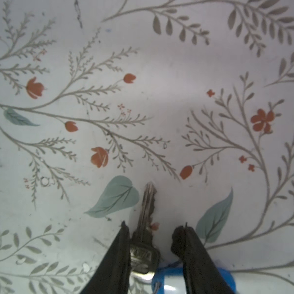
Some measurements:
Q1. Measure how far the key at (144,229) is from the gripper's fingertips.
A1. 0.3 inches

